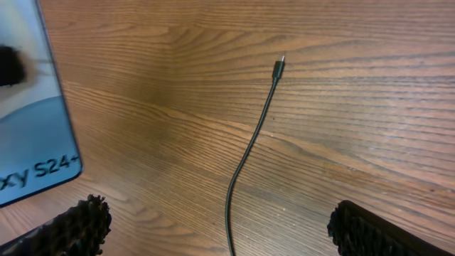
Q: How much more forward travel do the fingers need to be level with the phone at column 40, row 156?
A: 4.8 cm
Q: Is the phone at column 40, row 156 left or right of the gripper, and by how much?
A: Left 11.4 cm
